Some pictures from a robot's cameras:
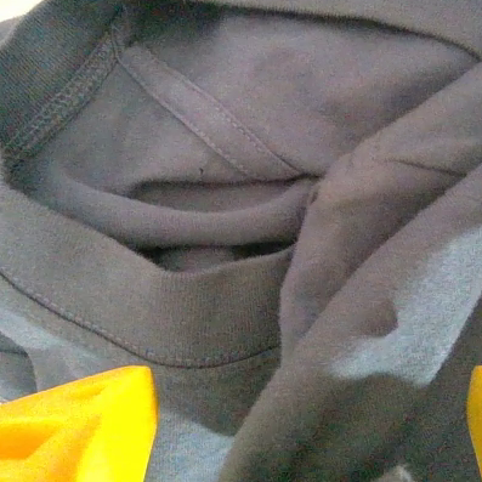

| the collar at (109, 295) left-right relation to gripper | Left. |
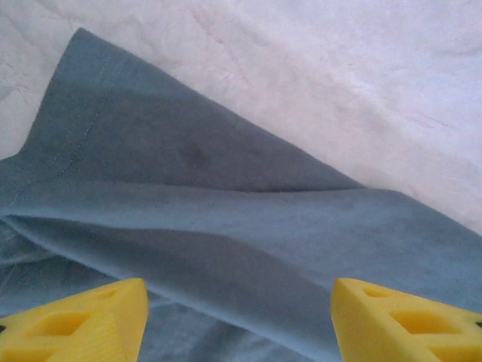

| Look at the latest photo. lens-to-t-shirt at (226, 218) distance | 6 inches. |
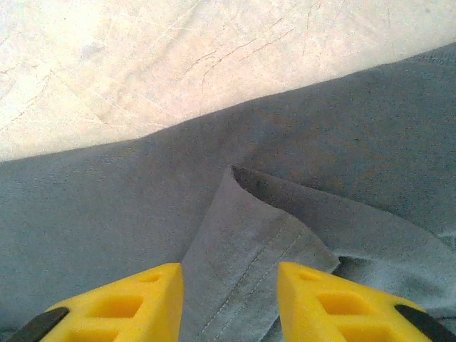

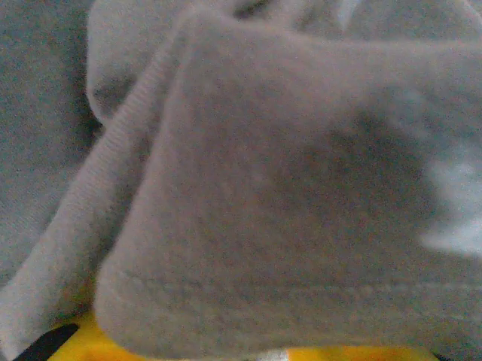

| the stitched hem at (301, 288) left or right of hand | Right. |
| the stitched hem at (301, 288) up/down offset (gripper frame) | 1 inch up. |
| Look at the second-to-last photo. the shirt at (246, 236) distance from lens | 5 inches. |
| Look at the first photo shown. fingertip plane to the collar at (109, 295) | 1 inch. |
